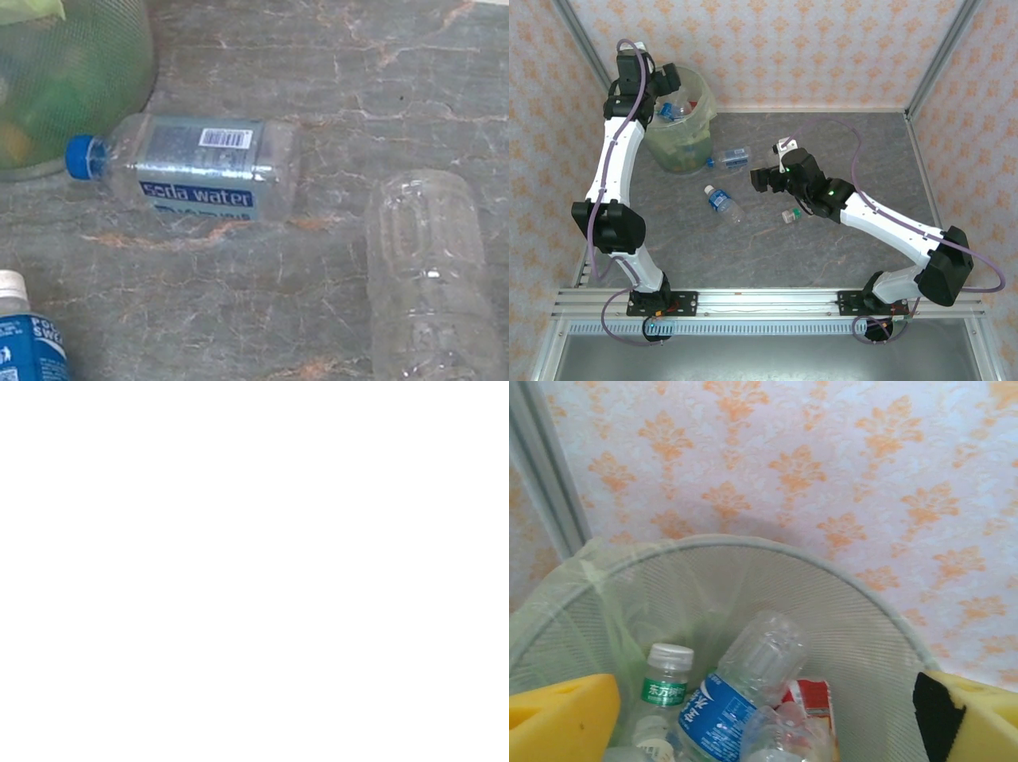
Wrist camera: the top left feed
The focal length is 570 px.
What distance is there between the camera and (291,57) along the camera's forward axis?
481mm

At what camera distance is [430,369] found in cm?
27.4

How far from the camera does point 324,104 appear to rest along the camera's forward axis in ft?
1.468

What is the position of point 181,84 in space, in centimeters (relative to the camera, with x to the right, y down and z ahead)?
(-6.2, -8.9, 47.7)

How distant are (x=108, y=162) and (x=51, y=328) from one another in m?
0.114

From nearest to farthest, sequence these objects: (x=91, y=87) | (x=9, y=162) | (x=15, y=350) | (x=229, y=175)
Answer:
(x=15, y=350) < (x=229, y=175) < (x=91, y=87) < (x=9, y=162)

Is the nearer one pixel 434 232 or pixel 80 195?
pixel 434 232

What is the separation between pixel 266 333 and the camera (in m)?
0.345

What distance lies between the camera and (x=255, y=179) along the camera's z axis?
0.347m

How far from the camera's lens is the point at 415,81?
1.482 ft

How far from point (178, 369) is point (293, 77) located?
251 mm

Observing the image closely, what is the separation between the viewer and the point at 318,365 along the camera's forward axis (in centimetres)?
33.1

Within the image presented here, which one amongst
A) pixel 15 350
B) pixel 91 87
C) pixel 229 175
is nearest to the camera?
pixel 15 350

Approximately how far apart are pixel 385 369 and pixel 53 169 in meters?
0.283

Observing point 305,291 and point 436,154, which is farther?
point 436,154

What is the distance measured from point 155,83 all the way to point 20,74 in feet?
0.482

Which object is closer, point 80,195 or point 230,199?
point 230,199

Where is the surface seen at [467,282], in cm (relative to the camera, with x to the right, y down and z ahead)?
(10.5, 4.6, 29.5)

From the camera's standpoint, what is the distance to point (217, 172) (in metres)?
0.350

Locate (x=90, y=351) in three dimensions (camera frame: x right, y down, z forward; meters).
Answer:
(-0.105, 0.103, 0.347)

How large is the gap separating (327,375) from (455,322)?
0.272ft

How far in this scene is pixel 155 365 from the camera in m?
0.338

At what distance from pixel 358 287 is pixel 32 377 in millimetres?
198
